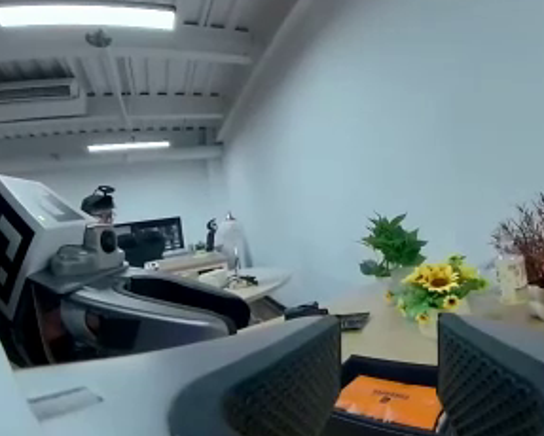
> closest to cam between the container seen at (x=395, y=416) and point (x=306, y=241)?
the container seen at (x=395, y=416)
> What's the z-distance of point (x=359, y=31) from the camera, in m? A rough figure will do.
roughly 1.43 meters
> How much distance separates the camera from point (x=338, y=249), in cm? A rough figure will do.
roughly 205 centimeters
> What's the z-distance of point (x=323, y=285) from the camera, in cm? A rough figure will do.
roughly 238 centimeters
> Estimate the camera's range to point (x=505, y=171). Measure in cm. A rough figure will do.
roughly 76 centimeters
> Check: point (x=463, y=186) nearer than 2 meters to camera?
yep
